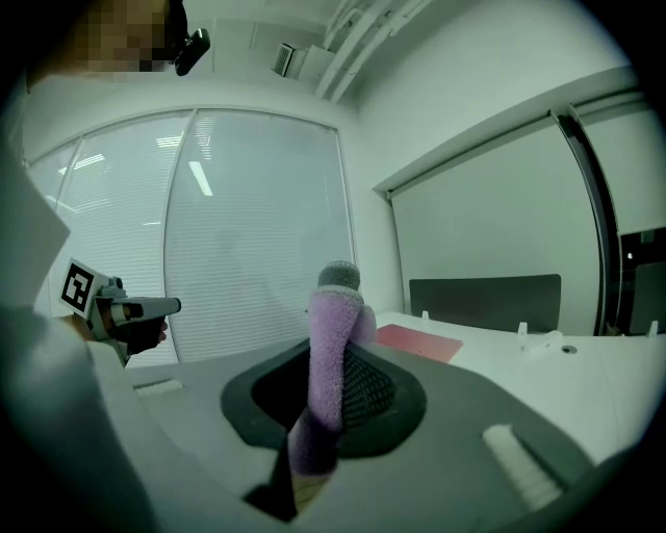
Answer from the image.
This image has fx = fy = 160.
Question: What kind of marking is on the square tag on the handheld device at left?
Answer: a black and white fiducial-style pattern

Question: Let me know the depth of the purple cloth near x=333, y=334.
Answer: Approximately 9.0 cm.

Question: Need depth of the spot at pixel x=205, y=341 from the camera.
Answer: Approximately 72.7 cm.

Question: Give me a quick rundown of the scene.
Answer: It's a fisheye view of a white room with blinds behind glass panels and pale desks. A fuzzy rolled item is held up in the middle over a dark piece with an opening. On the left, a person is holding a handheld device.

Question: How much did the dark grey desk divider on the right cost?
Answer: Can't tell the divider's price from a photo.

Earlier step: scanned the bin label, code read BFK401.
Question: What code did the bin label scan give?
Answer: BFK401

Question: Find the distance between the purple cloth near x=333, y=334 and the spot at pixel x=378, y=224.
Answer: Approximately 134.2 cm.

